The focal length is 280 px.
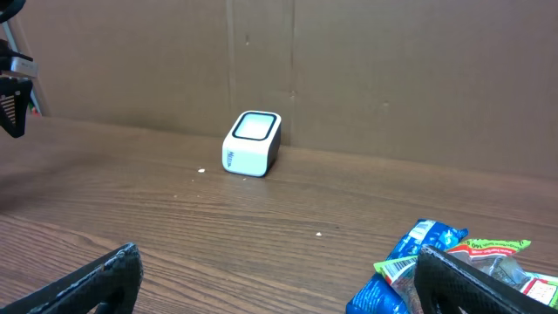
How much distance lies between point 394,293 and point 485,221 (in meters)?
0.241

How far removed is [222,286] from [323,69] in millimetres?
438

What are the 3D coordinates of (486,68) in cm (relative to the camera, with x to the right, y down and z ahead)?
(36.5, -15.1, 48.6)

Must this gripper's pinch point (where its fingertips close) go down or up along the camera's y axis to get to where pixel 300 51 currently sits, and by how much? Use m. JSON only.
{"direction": "up", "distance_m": 0.244}

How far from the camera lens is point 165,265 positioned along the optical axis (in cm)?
33.2

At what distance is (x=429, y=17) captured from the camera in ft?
1.577

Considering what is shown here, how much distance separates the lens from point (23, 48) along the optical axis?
0.794m

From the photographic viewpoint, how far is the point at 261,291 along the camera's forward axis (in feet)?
0.985

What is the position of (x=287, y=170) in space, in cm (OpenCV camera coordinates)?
(2.1, 2.9, 55.0)

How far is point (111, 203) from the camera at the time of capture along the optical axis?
0.447 metres

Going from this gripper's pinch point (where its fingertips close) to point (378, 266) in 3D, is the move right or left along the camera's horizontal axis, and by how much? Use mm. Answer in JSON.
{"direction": "right", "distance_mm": 105}

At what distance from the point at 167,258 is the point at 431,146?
51.7cm

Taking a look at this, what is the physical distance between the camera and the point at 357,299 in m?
0.272

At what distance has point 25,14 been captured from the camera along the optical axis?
0.743 m

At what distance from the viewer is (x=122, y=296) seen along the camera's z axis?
0.085m

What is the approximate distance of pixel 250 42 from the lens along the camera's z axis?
59.0 cm

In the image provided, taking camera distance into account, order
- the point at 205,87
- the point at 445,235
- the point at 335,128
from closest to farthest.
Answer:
1. the point at 445,235
2. the point at 335,128
3. the point at 205,87

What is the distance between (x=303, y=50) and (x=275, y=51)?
61 millimetres

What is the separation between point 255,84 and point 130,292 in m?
0.574

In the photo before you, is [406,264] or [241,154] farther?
[241,154]

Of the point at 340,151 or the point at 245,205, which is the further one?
the point at 340,151

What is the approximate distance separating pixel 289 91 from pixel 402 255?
39.9 cm

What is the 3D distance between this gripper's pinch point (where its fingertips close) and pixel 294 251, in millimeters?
275

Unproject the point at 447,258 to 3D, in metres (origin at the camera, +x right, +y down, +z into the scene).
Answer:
(0.048, 0.029, 0.079)

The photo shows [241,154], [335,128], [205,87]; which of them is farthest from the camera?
[205,87]

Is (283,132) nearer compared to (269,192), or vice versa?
(269,192)

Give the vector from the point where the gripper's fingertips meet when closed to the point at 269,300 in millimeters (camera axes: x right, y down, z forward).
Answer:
(-7, 115, 197)
